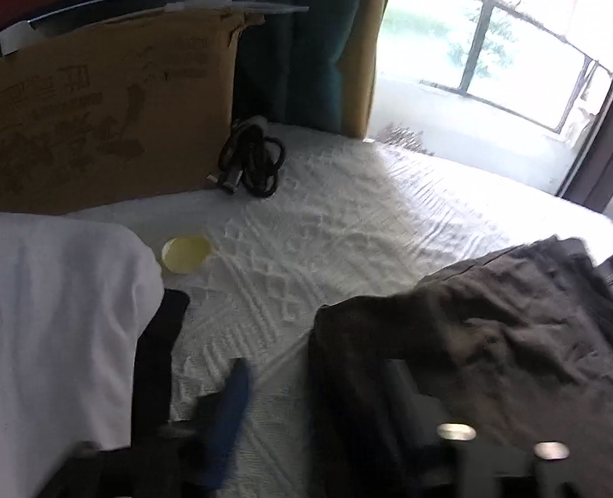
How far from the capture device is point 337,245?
0.707ft

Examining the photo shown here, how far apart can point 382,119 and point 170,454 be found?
179.5 cm

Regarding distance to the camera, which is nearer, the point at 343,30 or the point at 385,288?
the point at 385,288

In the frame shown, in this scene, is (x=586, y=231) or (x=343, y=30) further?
(x=586, y=231)

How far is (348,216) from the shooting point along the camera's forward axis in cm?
23.9

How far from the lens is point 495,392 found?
0.451ft

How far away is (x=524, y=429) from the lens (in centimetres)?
12.2

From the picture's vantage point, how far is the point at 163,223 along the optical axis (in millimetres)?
207

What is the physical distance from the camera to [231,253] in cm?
19.8

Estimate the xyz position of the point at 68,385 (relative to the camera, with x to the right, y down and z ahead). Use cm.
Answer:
(-8.7, 4.6, 9.0)

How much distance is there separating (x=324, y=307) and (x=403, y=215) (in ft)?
0.399

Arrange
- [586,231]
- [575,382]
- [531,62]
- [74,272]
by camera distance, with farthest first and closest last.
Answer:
1. [531,62]
2. [586,231]
3. [575,382]
4. [74,272]

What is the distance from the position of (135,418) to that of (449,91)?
191.5 cm

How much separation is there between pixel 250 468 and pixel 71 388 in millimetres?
78

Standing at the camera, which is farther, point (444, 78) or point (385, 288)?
point (444, 78)

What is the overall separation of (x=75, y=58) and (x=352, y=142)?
0.270m

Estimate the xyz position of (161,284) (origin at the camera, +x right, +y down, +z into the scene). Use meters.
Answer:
(-0.068, 0.015, 0.143)

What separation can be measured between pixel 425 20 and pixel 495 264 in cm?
169.7

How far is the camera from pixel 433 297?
166 mm

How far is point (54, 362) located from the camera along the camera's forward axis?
0.094m

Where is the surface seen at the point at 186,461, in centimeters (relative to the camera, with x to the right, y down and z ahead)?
(-3.0, 5.1, 6.5)

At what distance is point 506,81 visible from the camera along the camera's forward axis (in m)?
1.451

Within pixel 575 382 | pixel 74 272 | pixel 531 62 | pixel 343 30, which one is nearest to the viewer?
pixel 74 272
